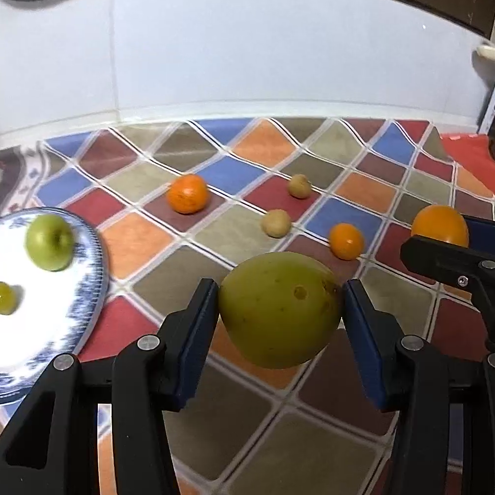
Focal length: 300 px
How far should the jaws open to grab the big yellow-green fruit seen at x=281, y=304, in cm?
4.7
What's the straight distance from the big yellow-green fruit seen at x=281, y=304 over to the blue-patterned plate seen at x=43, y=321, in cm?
20.7
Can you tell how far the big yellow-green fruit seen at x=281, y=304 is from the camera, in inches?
3.9
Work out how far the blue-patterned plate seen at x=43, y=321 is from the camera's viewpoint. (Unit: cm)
17.1
